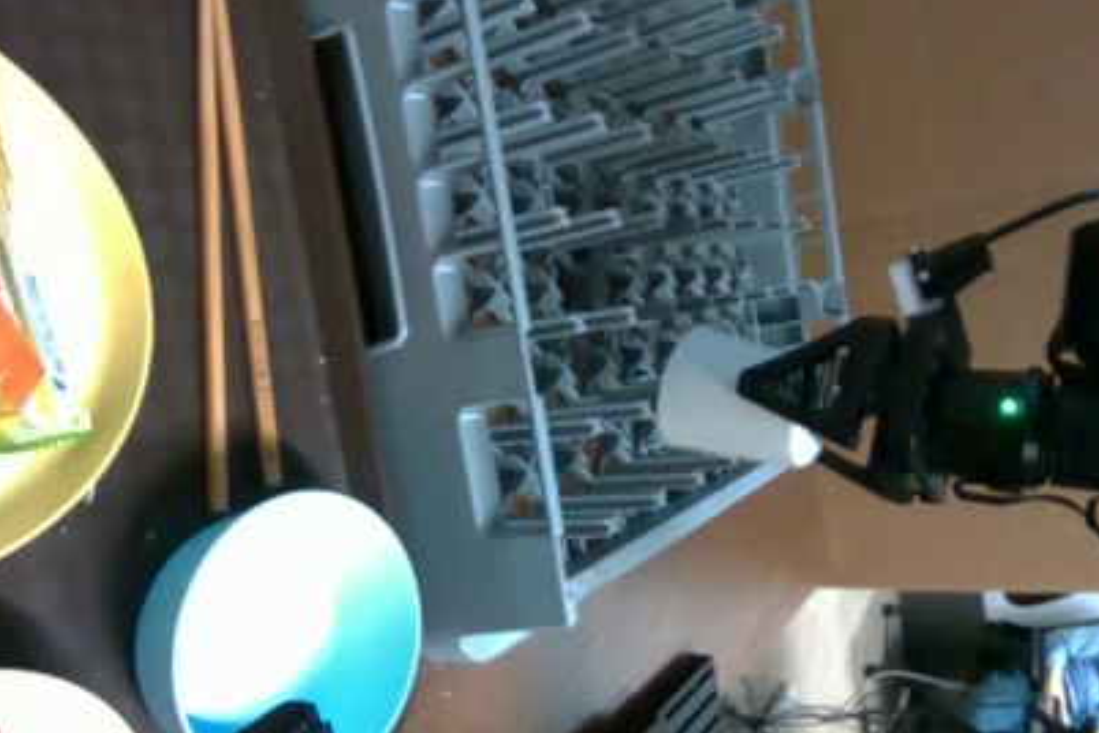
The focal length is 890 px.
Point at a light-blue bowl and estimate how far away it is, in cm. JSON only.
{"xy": [280, 622], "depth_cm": 38.9}
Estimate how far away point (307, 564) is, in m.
0.39
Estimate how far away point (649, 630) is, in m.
0.67
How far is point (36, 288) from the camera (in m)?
0.31
